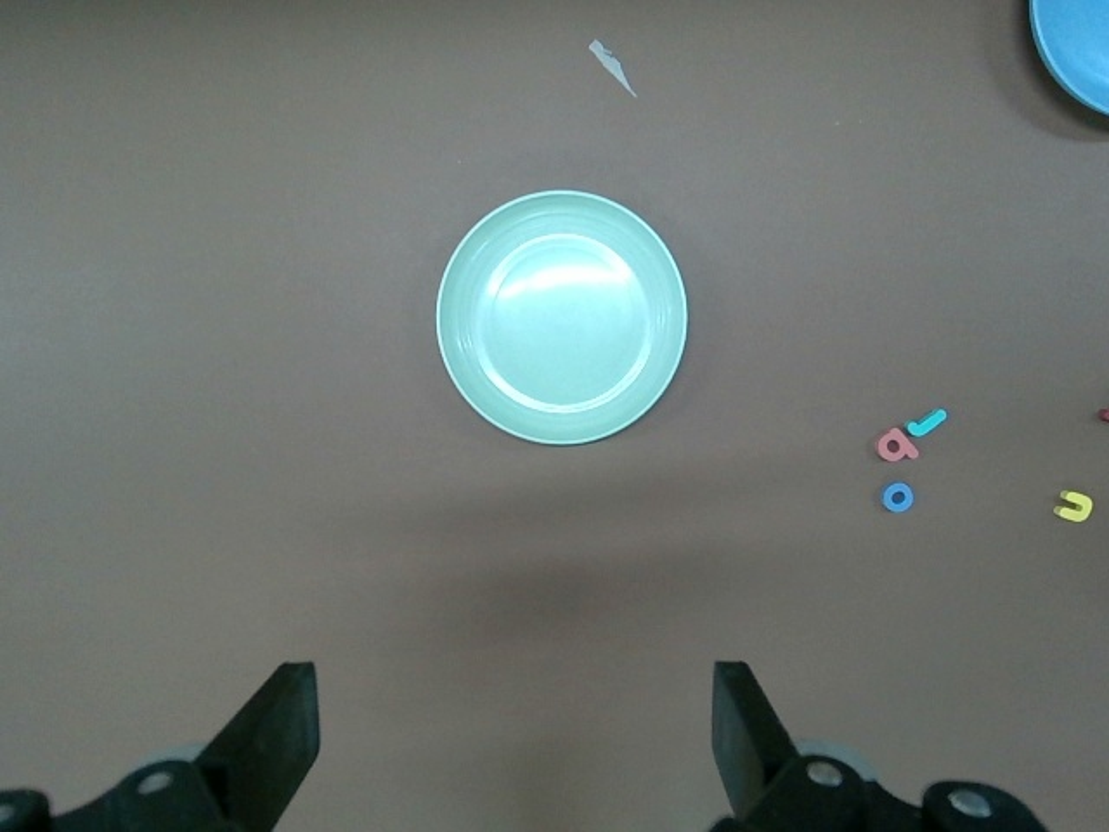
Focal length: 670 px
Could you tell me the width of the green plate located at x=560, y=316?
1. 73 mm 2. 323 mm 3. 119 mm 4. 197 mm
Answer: 4.
